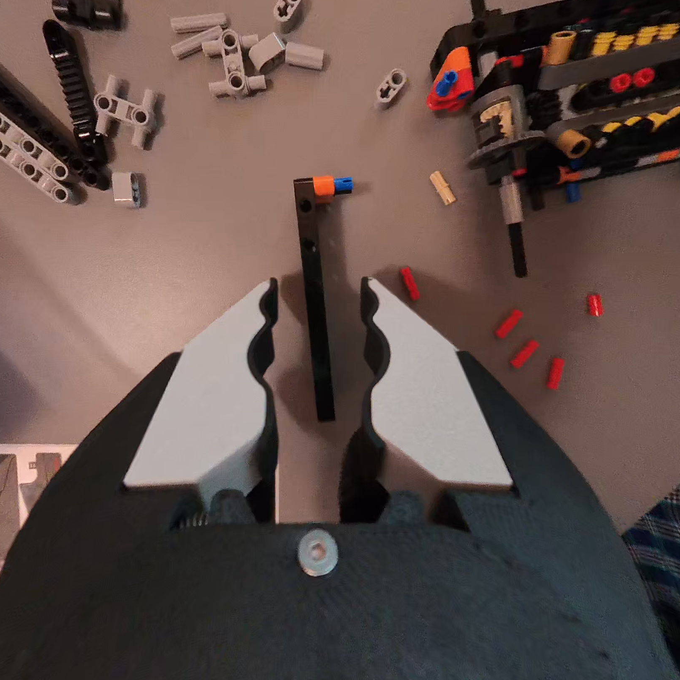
**Question:** What distance separates pixel <553, 465> from the camera? Answer in a sentence.
**Answer:** Pixel <553, 465> lies at roughly 6.9 cm from the camera.

**Question:** Of the black beam at <312, 306> and pixel <644, 574>, which sits deeper in the scene? Answer in a sentence.
**Answer:** Of the pair the black beam at <312, 306> and pixel <644, 574>, the one farther out is pixel <644, 574>.

**Question:** Camera-to-pixel <241, 241> range? Answer in a sentence.
**Answer:** The distance from the camera to pixel <241, 241> comes out to 15.4 cm.

**Question:** Find the distance between the black beam at <312, 306> and pixel <553, 465>. Answer in a sentence.
**Answer:** As the crow flies, the black beam at <312, 306> to pixel <553, 465> is 10.0 cm.

**Question:** Estimate the camera's range to pixel <636, 498>. Answer in a sentence.
**Answer:** Pixel <636, 498> appears at a camera distance of 19.7 cm.

**Question:** Range to pixel <647, 317>? Answer in a sentence.
**Answer:** From where the picture was taken, pixel <647, 317> is about 17.7 cm away.

**Question:** Give the depth of pixel <96, 314> relative to the camera. Answer in a sentence.
**Answer:** Pixel <96, 314> sits 15.6 cm from the camera.

**Question:** Say the depth of pixel <289, 68>. Answer in a sentence.
**Answer:** The camera is separated from pixel <289, 68> by 14.0 cm.

